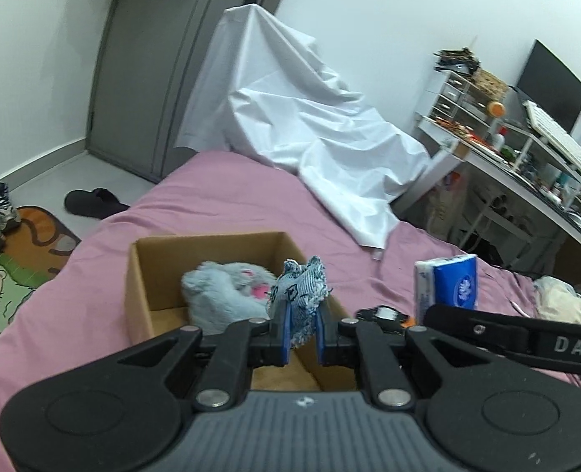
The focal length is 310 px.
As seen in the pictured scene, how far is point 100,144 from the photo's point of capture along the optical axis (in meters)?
1.272

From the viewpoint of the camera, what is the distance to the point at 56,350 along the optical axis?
0.657ft

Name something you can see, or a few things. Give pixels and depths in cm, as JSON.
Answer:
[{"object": "grey plush toy", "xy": [224, 292], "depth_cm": 25.4}, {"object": "denim pouch", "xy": [301, 288], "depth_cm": 15.2}, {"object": "pink bed", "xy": [232, 201], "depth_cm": 49.9}]

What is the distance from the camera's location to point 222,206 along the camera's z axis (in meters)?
0.475

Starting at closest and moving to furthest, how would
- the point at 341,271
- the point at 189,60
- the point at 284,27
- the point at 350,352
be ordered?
1. the point at 350,352
2. the point at 341,271
3. the point at 284,27
4. the point at 189,60

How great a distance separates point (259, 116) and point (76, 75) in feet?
3.399

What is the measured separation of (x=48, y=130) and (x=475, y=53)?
5.622ft

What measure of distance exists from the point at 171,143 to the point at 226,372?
129.7 cm

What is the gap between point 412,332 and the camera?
0.089m

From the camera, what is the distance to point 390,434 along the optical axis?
4.7 centimetres

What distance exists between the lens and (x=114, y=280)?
0.958 ft

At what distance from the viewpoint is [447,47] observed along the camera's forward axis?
81.9 centimetres

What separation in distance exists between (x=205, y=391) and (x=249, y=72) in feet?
2.330

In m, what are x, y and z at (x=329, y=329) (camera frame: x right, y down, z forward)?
(0.014, 0.033, 0.107)

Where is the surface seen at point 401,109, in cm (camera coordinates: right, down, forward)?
(38.4, -44.2, 97.0)

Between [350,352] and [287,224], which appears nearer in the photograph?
[350,352]

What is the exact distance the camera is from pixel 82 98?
3.620 feet

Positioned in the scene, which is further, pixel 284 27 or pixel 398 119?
pixel 398 119
